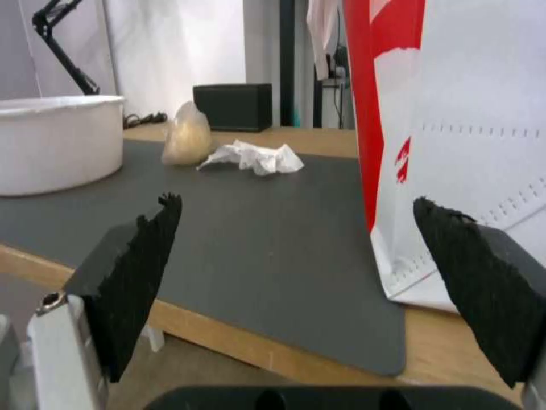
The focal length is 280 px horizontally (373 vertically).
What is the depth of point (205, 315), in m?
0.205
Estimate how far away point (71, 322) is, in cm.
6.3
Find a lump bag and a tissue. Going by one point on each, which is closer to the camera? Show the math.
Lump bag: pixel (187, 136), depth ≈ 48.4 cm
Tissue: pixel (255, 158), depth ≈ 43.9 cm
Comparison: 43.9 < 48.4
Answer: tissue
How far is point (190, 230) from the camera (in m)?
0.300
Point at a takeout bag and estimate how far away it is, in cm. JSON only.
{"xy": [467, 142], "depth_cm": 16.3}
